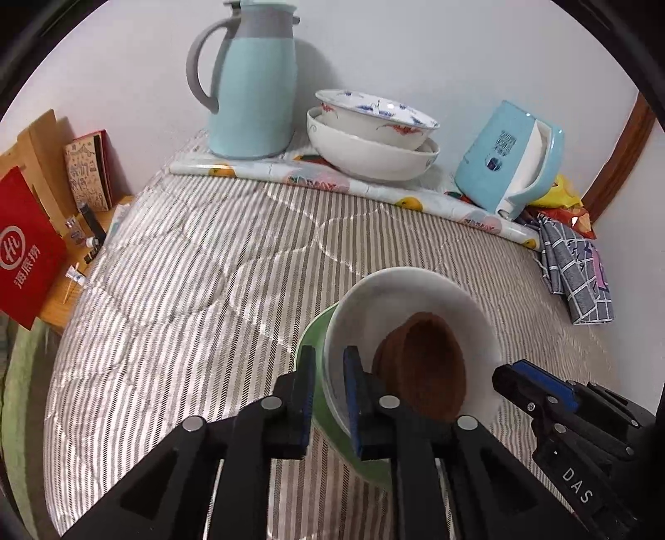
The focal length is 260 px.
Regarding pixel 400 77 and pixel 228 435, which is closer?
pixel 228 435

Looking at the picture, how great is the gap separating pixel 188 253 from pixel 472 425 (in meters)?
0.26

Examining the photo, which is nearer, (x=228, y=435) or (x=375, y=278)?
(x=228, y=435)

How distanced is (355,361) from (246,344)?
11.8 centimetres

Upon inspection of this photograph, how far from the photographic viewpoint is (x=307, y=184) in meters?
0.30

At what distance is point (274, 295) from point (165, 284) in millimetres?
107

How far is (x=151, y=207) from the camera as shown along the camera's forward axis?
24.9 centimetres

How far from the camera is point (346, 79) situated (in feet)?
1.05

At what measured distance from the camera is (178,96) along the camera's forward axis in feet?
1.05

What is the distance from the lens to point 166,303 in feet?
0.64

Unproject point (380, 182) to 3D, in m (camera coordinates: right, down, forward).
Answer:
(0.067, -0.138, 0.306)

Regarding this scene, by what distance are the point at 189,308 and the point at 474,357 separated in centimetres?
22.8

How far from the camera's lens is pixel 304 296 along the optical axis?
0.738 feet

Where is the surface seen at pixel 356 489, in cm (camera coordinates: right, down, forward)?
(2.0, 14.5, 14.2)

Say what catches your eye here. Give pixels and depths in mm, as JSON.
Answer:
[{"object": "small brown bowl", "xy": [424, 366], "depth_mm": 138}, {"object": "green plate", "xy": [318, 328], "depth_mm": 153}, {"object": "rolled fruit-print cloth", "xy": [333, 181], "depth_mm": 295}, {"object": "pale blue thermos jug", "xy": [249, 83], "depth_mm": 229}, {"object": "white bowl", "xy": [416, 291], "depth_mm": 157}, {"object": "blue kettle", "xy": [511, 162], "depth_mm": 282}]

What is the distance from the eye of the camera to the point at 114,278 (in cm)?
19.3

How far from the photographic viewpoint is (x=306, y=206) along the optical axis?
0.29 metres

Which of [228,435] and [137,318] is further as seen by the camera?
[137,318]
